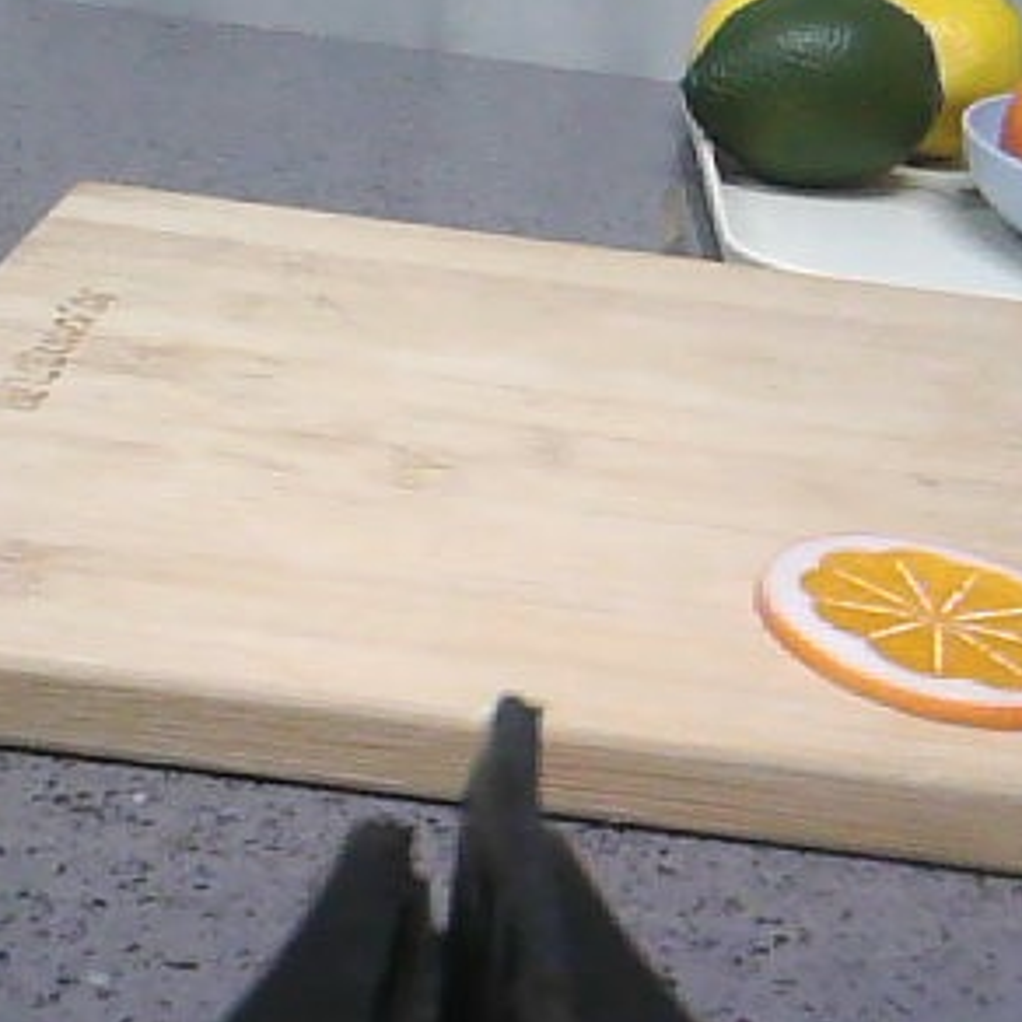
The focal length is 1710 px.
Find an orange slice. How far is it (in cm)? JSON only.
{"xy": [946, 635], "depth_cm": 27.8}
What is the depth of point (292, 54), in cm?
71.9
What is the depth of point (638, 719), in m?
0.255
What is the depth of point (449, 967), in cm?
12.4
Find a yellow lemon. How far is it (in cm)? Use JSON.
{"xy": [978, 33], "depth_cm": 63.3}
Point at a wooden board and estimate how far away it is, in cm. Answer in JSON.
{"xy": [246, 488], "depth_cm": 30.7}
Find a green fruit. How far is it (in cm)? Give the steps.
Location: (813, 85)
Edge pixels: (742, 163), (898, 7)
Span in the image = sqrt((898 - 742)**2 + (163 - 7)**2) = 221 px
Physical span ~ 7.2 cm
Depth = focal length * physical span / span in the image = 1710 * 7.2 / 221 = 55.7 cm
